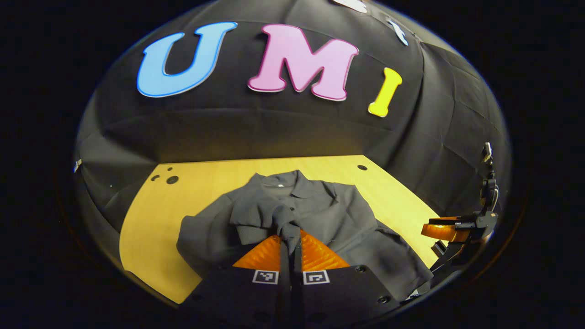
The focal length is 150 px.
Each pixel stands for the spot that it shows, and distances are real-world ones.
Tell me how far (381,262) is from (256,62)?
67.9cm

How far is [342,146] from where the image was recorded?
690mm

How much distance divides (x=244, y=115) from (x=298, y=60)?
0.282 meters

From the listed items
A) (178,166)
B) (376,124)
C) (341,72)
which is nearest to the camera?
(341,72)

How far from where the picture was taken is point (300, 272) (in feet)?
0.219

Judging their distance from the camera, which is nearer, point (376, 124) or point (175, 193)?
point (175, 193)

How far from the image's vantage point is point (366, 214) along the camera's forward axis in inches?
13.53

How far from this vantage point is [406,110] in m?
0.616

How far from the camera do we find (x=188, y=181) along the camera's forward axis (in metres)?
0.429

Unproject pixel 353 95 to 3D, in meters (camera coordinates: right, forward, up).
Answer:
(0.252, 0.485, 0.336)

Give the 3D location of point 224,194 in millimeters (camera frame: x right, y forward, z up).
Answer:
(-199, 397, -88)

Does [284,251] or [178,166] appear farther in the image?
[178,166]

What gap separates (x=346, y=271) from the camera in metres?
0.061

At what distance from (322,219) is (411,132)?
2.698 ft

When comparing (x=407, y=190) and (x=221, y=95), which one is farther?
(x=407, y=190)

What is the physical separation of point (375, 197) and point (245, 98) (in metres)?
0.600

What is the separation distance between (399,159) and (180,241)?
3.558 ft

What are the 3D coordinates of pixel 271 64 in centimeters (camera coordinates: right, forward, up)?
(-6.2, 33.9, 36.1)

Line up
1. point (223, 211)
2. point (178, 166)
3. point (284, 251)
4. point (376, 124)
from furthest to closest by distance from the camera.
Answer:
point (376, 124)
point (178, 166)
point (223, 211)
point (284, 251)

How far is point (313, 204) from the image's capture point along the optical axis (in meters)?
0.403

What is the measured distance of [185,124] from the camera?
38.3cm

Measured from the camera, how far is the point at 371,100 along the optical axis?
521 millimetres

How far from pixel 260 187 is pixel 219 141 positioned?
0.833 ft
